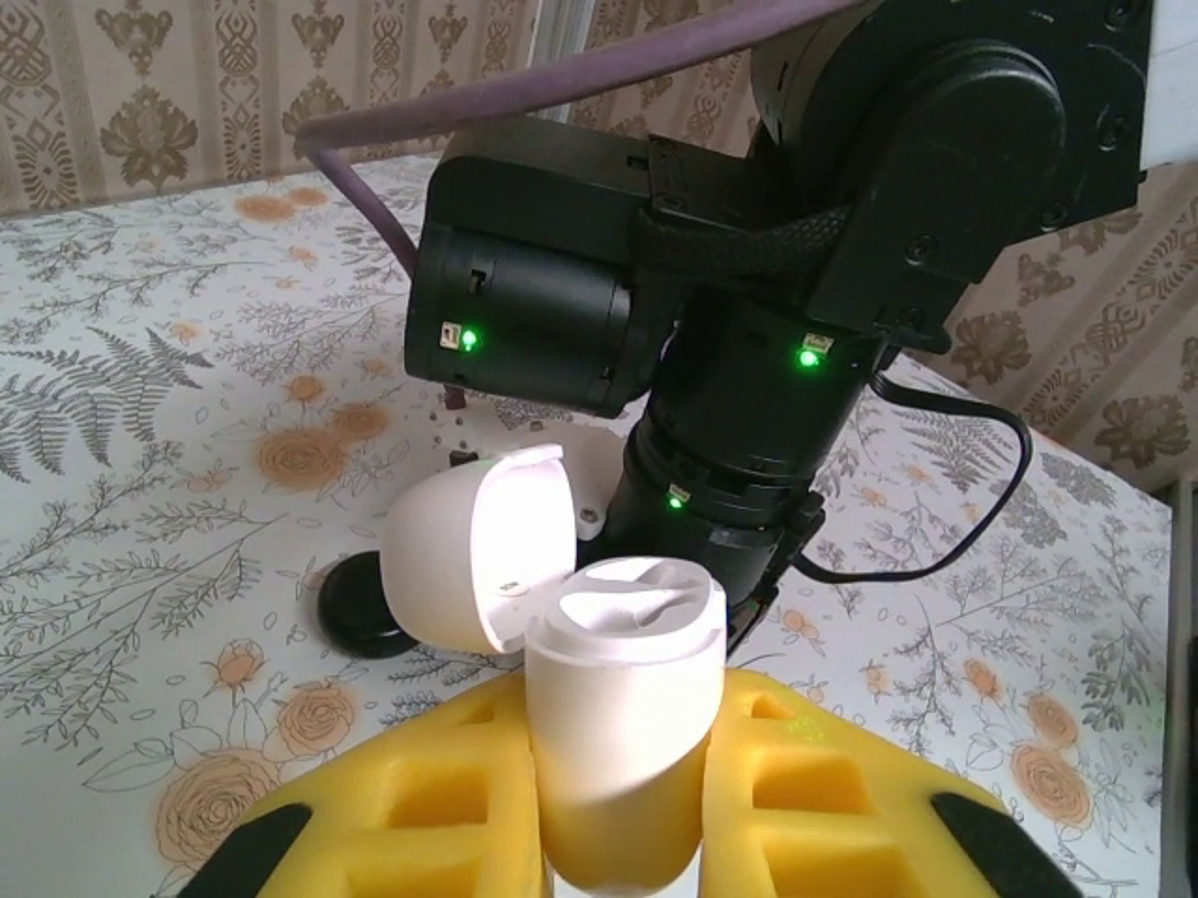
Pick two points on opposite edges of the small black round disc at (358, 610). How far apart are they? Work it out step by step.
Real span ≈ 4.3 cm
Endpoints: (339, 565), (379, 658)
Apparent span = sqrt((379 - 339)^2 + (658 - 565)^2) = 101 px
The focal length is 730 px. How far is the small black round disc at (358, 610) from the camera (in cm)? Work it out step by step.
Distance = focal length * real span / apparent span = 730 * 4.3 / 101 = 31.1 cm
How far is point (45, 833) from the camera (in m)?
0.227
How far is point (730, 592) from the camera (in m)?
0.233
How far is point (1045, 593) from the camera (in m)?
0.453
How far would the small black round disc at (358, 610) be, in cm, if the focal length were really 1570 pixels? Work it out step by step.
Distance = focal length * real span / apparent span = 1570 * 4.3 / 101 = 66.8 cm
